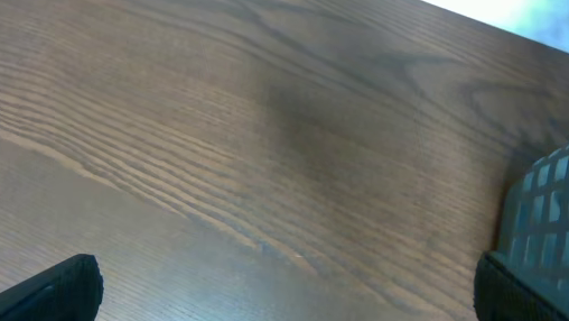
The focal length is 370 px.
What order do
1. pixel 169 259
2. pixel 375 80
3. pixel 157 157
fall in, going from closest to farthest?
pixel 169 259 < pixel 157 157 < pixel 375 80

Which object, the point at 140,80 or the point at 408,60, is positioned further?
the point at 408,60

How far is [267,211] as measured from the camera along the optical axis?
0.37 meters

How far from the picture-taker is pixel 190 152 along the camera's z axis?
15.12 inches

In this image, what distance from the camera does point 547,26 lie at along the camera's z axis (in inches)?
16.72

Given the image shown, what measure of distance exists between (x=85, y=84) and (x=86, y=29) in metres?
0.07

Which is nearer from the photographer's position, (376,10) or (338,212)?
(338,212)

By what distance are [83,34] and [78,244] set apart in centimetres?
24.0

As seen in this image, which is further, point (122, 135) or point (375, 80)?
point (375, 80)

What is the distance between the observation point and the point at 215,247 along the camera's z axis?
0.36m

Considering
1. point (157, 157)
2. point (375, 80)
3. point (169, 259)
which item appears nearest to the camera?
point (169, 259)

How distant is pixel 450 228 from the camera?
382 mm

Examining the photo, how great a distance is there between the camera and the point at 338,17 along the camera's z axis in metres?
0.44

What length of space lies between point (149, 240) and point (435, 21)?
1.362 feet

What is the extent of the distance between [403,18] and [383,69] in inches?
3.03

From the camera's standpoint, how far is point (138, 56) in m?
0.41

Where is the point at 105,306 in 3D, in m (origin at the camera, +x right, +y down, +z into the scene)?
(-0.044, 0.036, 0.088)

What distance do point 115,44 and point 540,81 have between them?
1.647 ft

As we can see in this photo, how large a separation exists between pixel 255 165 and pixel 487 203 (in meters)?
0.25

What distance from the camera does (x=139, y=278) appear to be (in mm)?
349

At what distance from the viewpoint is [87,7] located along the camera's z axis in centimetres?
42.1

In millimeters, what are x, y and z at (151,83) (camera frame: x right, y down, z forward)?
(-150, -86, 401)

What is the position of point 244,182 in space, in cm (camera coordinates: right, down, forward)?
(-4.2, 2.3, 38.0)
